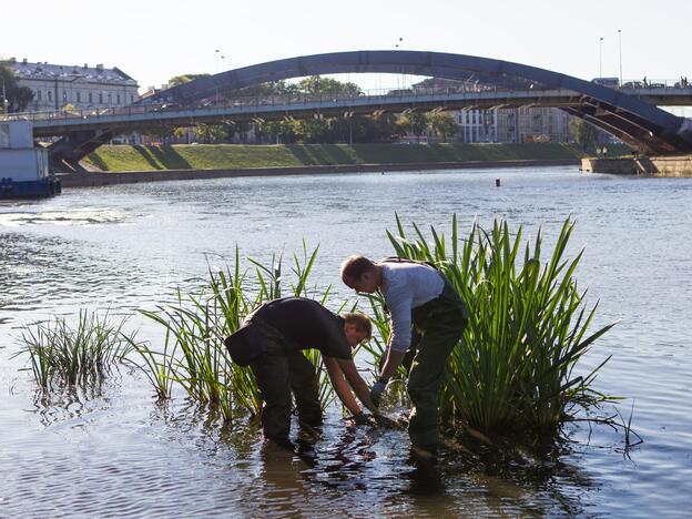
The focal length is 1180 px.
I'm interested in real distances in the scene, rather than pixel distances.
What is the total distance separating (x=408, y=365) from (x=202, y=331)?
1753mm

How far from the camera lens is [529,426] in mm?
9130

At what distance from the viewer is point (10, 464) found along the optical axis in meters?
8.79

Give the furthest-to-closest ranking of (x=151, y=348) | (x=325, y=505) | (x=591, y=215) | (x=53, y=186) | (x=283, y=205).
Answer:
1. (x=53, y=186)
2. (x=283, y=205)
3. (x=591, y=215)
4. (x=151, y=348)
5. (x=325, y=505)

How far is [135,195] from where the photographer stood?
72599mm

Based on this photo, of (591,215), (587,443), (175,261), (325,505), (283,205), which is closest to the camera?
(325,505)

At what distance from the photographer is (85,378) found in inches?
462

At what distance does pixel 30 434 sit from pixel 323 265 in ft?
53.6

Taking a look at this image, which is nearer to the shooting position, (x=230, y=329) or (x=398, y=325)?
(x=398, y=325)

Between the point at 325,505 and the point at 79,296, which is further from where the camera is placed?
the point at 79,296

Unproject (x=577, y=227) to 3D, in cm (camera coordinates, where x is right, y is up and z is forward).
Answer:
(727, 99, 3717)

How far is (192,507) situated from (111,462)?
55.1 inches

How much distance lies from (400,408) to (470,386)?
1.50m

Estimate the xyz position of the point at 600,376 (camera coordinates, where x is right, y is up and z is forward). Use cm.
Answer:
(260, -119, 1206)

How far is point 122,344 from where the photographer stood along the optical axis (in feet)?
47.0

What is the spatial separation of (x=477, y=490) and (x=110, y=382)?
5.24 meters

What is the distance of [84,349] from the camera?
1165 cm

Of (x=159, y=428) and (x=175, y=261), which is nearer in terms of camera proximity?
(x=159, y=428)

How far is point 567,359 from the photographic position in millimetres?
8738

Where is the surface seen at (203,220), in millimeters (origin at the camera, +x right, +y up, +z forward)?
(-5437, 1502, 45198)

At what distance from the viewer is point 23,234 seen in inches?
1503

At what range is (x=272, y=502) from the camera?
769 centimetres

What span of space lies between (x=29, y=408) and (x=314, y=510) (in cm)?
420
